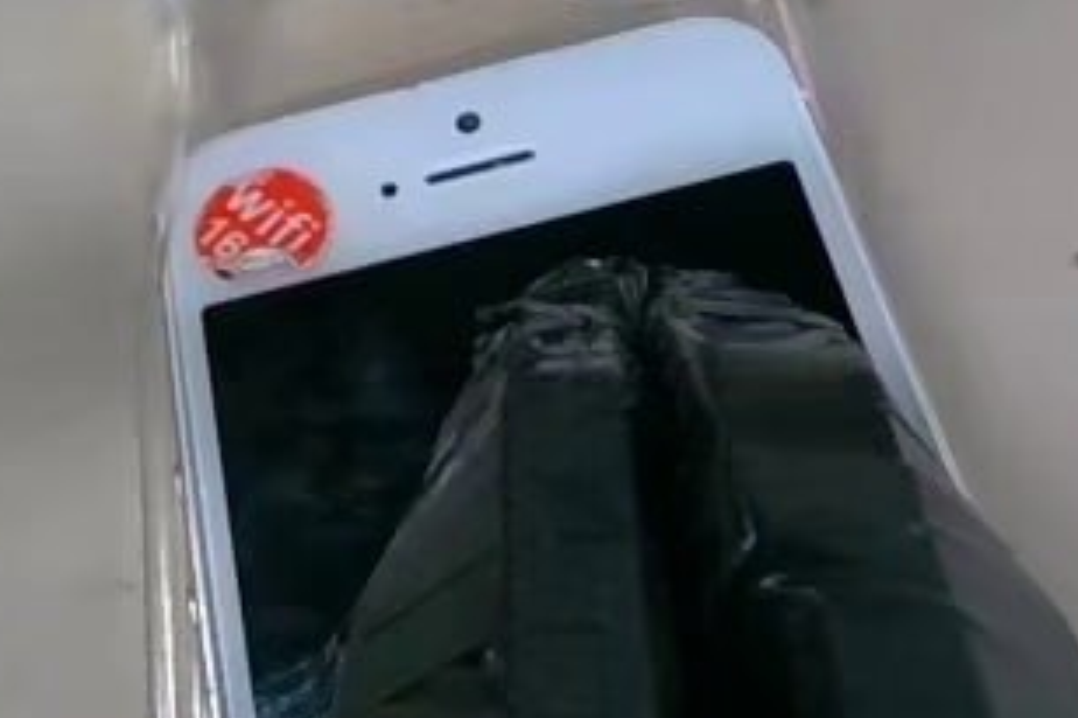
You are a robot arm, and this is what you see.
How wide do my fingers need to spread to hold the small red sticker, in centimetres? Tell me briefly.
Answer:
The small red sticker: about 1.1 centimetres.
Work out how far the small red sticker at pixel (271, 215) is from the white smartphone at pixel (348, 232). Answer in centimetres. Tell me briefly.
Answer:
Close to 0.7 centimetres.
